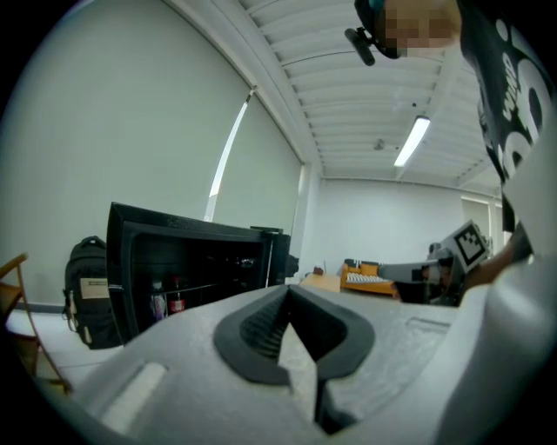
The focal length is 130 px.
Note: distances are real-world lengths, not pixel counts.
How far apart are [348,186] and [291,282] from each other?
2.780m

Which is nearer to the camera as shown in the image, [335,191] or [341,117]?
[341,117]

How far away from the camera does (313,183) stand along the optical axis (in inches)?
113.26

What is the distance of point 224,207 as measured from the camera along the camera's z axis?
1083 millimetres

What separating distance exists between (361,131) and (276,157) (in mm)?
1594

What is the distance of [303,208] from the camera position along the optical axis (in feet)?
8.348

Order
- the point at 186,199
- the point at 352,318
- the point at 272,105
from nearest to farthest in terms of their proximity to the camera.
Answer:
the point at 352,318 < the point at 186,199 < the point at 272,105

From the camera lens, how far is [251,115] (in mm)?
1200

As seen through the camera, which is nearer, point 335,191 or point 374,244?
point 374,244

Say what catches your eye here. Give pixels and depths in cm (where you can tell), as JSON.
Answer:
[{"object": "red-labelled bottle", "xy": [177, 299], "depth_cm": 34.8}, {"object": "clear bottle", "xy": [158, 301]}, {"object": "black open-fronted fridge", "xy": [117, 260]}]

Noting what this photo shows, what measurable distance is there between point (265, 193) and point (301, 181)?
128.4cm

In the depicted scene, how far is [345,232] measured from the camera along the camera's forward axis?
315.7cm

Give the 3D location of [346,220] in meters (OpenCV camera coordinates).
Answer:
(1.605, 0.022, 3.182)

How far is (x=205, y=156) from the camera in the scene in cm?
85.2

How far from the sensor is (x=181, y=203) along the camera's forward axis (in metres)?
0.742

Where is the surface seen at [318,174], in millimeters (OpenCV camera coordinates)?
(871, -1166, 3221)

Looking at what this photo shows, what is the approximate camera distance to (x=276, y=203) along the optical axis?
1.879m

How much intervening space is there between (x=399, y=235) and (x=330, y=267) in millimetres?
1923
